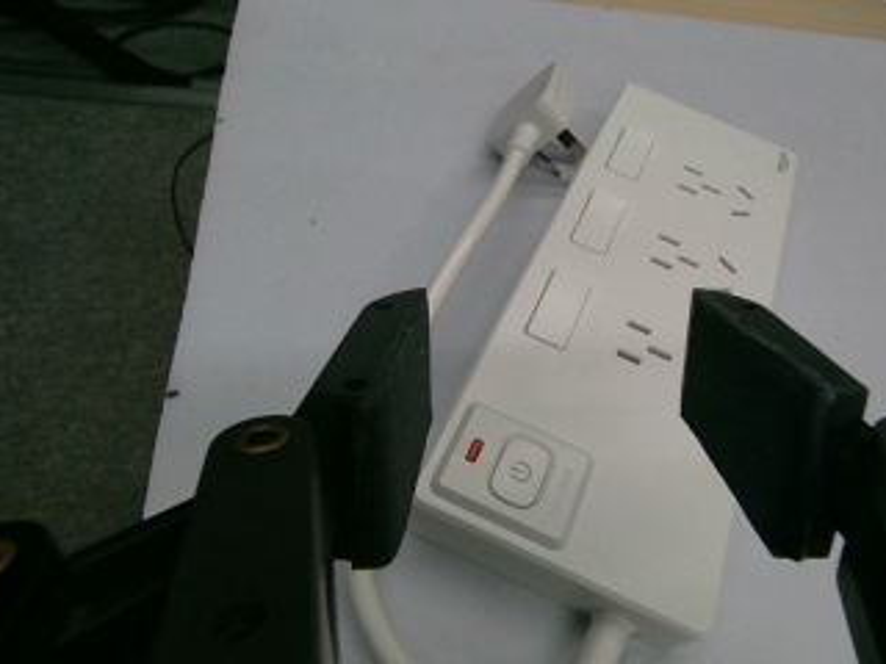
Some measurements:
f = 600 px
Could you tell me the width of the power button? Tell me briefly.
Something like 1.3 cm.
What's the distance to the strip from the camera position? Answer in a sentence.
The camera is 21.5 cm from the strip.
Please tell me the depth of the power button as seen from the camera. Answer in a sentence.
It's about 16.0 cm away.
